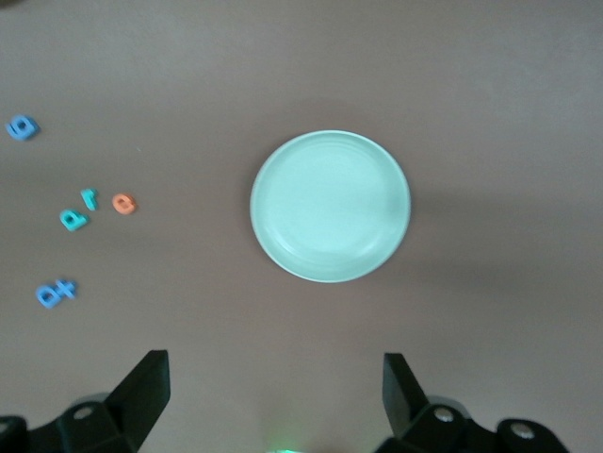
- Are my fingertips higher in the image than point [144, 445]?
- yes
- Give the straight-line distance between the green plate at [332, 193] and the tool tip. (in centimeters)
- roughly 32.9 centimetres
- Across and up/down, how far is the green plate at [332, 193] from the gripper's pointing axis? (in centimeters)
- right 5.0 centimetres; up 6.7 centimetres
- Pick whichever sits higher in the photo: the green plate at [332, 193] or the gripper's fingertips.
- the green plate at [332, 193]
